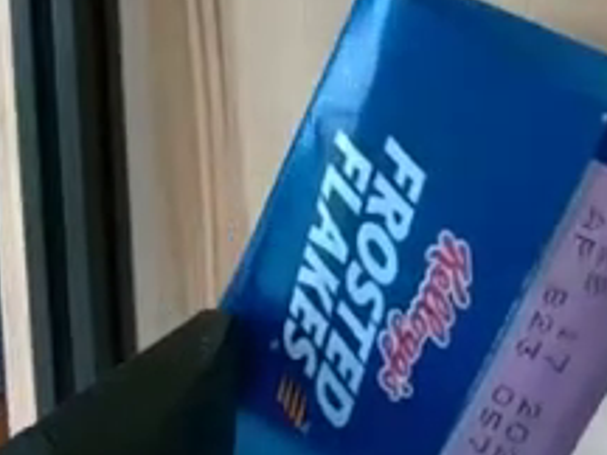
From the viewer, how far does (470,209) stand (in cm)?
8.9

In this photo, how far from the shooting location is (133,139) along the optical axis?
247mm

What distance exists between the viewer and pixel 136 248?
25.0 centimetres

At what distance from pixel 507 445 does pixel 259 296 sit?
3.1cm

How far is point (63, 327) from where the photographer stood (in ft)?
0.831

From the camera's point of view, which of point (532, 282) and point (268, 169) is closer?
point (532, 282)

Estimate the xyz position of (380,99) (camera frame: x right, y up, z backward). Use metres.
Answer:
(0.008, 0.013, -0.092)

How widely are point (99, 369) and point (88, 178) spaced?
5.3 centimetres

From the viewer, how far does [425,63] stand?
0.090 metres

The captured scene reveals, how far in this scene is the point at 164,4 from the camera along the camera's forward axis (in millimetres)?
237

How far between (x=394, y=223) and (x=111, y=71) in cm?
16.8

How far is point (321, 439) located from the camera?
0.323 ft

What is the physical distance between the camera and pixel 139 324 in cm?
25.3

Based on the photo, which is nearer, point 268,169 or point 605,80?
point 605,80

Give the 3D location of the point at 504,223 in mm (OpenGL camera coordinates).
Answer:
(20, 0, -88)

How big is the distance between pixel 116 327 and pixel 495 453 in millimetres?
178

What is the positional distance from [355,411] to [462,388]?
12 mm

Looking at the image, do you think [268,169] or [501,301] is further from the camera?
[268,169]

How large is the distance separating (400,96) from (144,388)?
3.8 cm

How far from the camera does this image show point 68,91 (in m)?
0.239

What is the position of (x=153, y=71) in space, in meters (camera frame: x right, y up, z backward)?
(-0.039, 0.041, -0.241)
